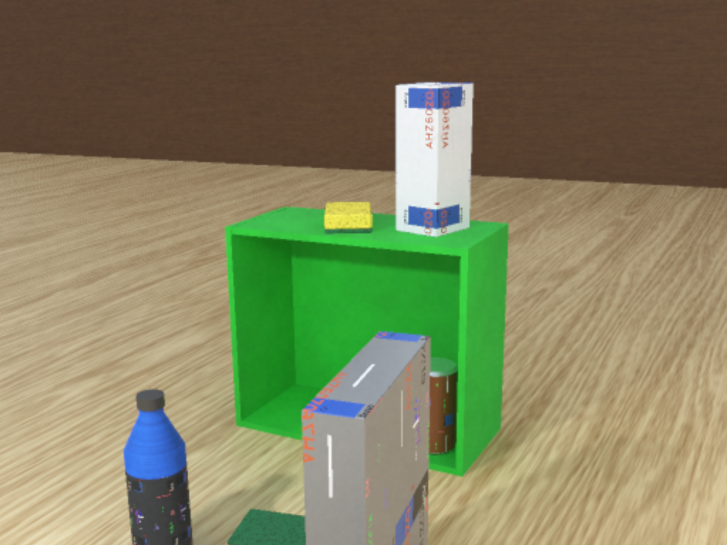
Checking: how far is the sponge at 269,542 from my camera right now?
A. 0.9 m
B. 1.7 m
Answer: A.
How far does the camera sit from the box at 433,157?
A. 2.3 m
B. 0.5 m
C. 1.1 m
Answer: C.
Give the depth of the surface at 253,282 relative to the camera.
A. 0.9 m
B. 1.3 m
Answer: B.
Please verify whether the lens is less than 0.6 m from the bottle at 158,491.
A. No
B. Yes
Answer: A.
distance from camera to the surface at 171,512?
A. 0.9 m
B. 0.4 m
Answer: A.
